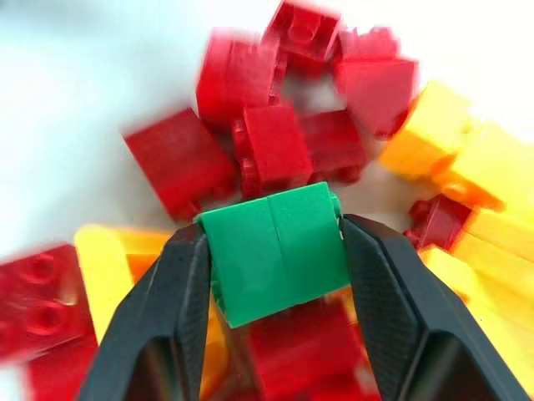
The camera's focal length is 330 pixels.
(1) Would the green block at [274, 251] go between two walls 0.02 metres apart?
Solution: Nope.
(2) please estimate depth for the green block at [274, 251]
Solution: 0.092 metres.
